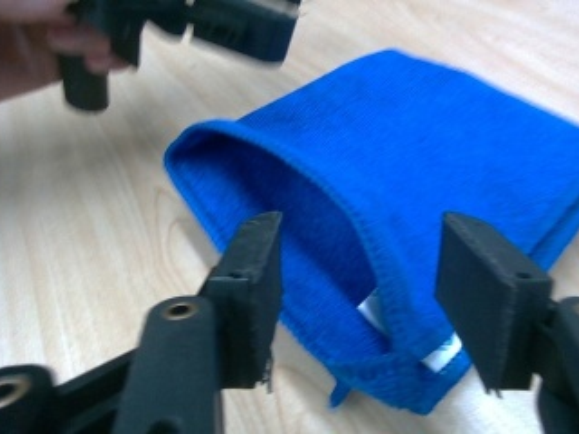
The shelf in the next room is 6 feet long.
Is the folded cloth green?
No, it's blue.
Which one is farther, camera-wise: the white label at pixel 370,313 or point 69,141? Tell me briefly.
It's point 69,141.
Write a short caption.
Black gripper jaws reach toward a folded cloth on a light wooden surface.
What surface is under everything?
A light wood-grain surface.
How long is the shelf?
6 feet.
